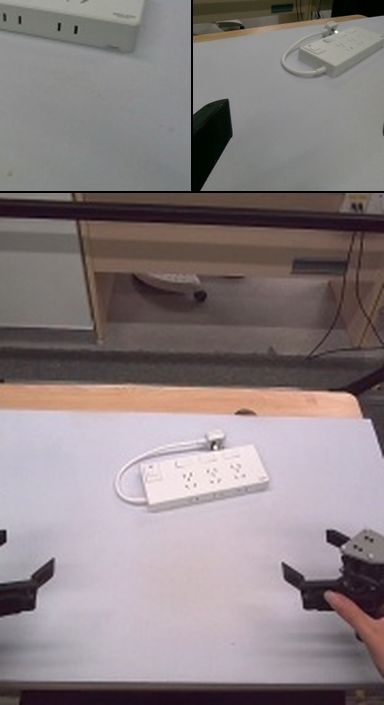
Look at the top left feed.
In this photo, of the spot at (68, 114) and the spot at (18, 0), the more distant one is the spot at (18, 0).
The depth at the spot at (93, 170) is 19.0 cm.
Going straight from the spot at (93, 170) to the spot at (18, 0) covers 14.5 cm.
Relative to the camera, the spot at (15, 54) sits at a depth of 25.4 cm.
In this image, the depth of the spot at (125, 28) is roughly 25.6 cm.
The distance of the spot at (15, 54) from the spot at (125, 28) is about 7.9 cm.
